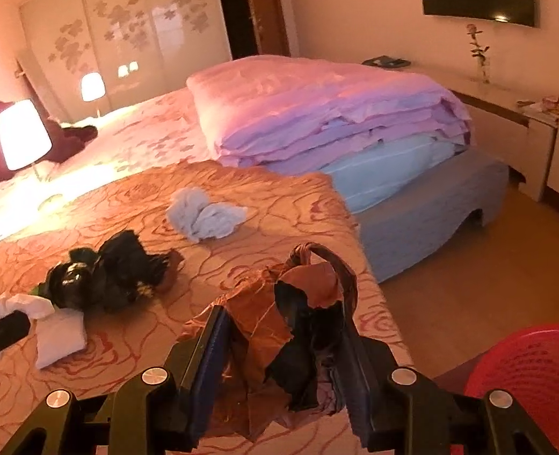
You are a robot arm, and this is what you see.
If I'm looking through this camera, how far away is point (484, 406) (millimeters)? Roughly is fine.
61
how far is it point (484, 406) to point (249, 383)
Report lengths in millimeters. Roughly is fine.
73
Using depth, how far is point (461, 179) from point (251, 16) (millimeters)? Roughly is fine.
3354
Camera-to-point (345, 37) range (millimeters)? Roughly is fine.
2985
